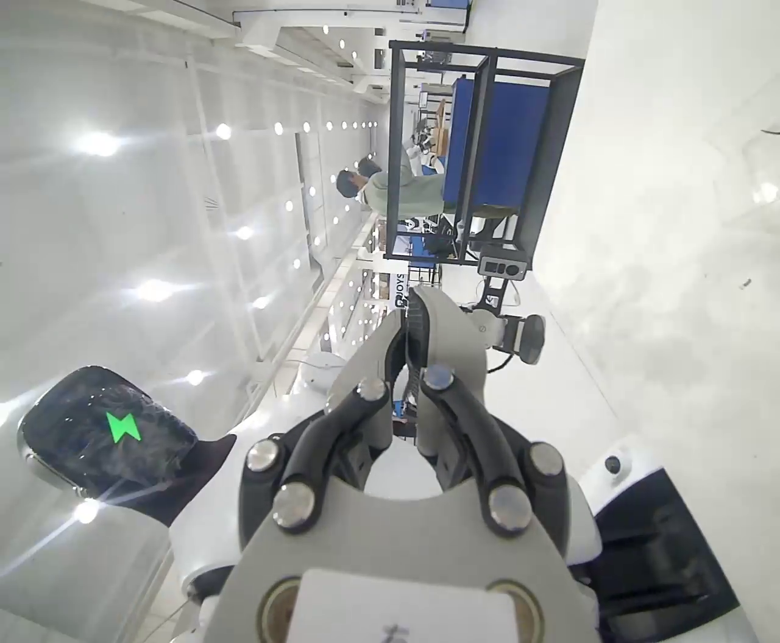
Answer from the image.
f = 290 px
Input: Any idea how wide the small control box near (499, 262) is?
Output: 2.5in
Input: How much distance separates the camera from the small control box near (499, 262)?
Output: 15.8in
